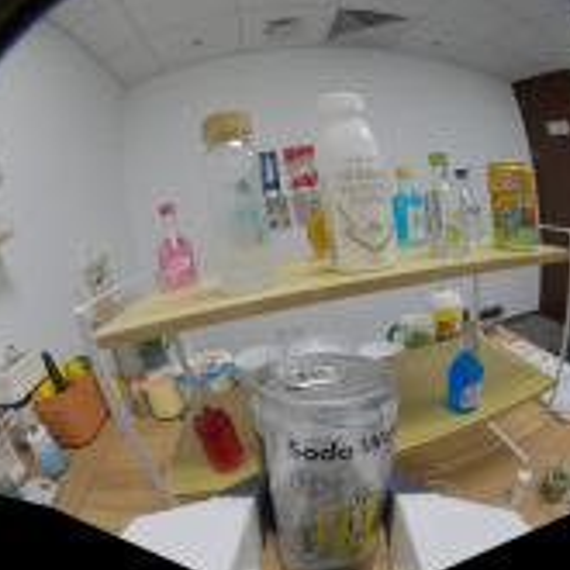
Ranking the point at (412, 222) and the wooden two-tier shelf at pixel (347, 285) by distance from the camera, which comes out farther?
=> The point at (412, 222).
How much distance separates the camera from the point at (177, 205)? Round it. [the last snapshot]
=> Approx. 191 cm.
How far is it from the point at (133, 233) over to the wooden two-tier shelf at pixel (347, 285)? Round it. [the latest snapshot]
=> Approx. 208 cm.
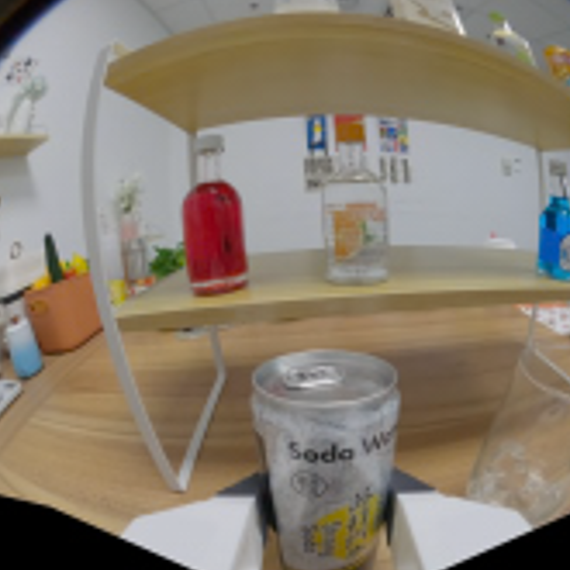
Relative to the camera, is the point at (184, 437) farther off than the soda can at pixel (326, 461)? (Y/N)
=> Y.
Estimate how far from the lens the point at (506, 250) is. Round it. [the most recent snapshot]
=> Approx. 30 cm.
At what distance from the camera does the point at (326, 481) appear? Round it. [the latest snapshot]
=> Approx. 7 cm.
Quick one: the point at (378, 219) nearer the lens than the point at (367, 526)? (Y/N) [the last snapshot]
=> N.
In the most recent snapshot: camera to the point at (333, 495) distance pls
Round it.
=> Approx. 7 cm.
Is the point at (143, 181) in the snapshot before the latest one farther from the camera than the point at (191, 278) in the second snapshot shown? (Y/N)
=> Y.
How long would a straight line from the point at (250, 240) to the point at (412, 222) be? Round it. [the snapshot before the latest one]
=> Approx. 20 cm.
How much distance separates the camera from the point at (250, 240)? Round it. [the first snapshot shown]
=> Approx. 21 cm.
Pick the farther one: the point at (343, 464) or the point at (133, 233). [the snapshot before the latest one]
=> The point at (133, 233).
